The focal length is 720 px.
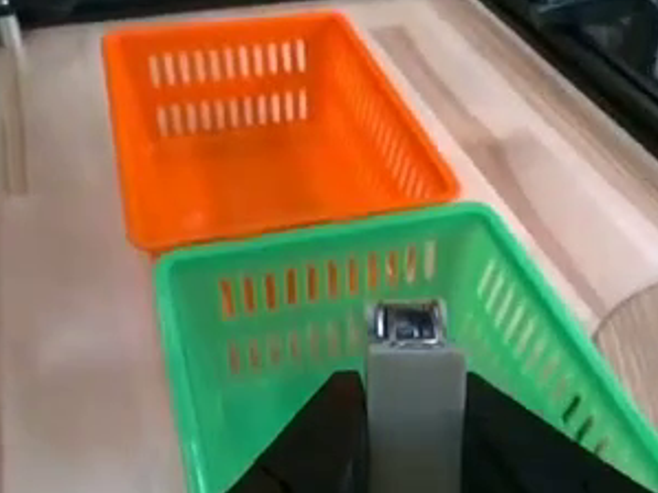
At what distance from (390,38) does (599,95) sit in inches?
5.34

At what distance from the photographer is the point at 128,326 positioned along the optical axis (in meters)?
0.271

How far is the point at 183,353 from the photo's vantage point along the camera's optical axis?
0.193m

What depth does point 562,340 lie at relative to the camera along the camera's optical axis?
203mm

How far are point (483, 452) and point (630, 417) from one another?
0.385 ft

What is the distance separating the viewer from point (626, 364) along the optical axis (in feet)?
0.727

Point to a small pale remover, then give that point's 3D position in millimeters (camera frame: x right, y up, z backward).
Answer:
(403,430), at (9, -23, -88)

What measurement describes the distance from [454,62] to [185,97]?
0.570 ft

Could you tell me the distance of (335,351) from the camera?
9.94 inches

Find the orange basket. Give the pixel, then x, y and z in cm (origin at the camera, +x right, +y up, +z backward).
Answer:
(256,124), at (-3.6, 6.1, -36.5)

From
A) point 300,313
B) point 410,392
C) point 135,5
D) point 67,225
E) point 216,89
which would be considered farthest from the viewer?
point 135,5

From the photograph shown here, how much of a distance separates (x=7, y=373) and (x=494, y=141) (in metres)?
0.255

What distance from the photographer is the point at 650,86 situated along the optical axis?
1.279 ft

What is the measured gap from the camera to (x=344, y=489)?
0.069m

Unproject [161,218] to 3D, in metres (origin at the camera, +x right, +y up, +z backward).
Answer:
(-0.072, 0.012, -0.313)

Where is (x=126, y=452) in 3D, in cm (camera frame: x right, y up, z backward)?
(-6.6, -6.7, -23.0)

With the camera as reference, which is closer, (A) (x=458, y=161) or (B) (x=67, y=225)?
(B) (x=67, y=225)

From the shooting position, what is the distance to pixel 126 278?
0.290 meters

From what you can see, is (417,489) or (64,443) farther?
(64,443)
